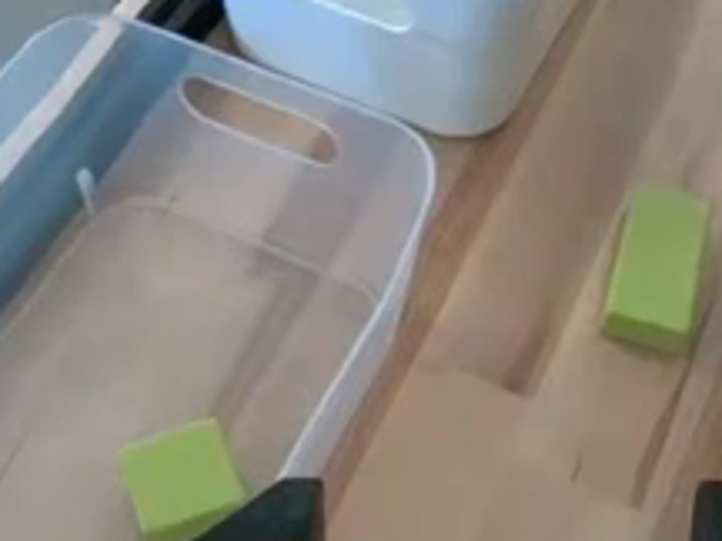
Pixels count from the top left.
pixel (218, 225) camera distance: 403 millimeters.
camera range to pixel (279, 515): 93 millimeters.
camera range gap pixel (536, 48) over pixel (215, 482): 102 millimeters.
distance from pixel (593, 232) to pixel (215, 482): 174 millimeters.
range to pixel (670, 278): 375 millimeters.
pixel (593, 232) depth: 401 millimeters.
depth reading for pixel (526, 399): 361 millimeters.
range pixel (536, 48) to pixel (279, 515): 344 millimeters.
